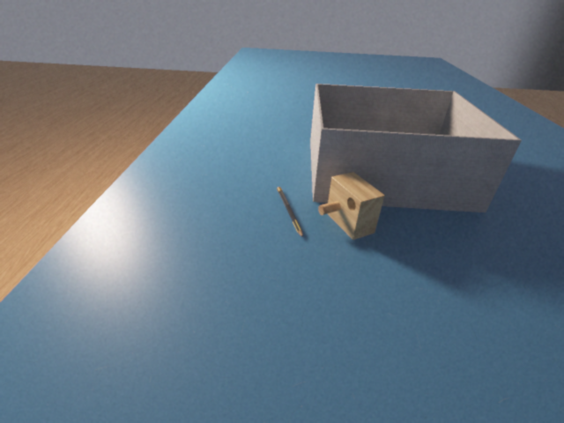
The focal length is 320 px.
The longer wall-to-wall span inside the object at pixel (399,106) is 10 in.
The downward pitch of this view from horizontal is 36°.
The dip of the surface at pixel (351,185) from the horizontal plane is 1°.
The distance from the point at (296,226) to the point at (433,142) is 9 in.
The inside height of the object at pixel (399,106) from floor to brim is 5 in.
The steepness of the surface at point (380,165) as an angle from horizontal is 90°.
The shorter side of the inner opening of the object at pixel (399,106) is 9 in.
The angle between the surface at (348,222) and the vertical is 0°.
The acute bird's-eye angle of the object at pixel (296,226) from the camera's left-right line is 75°.
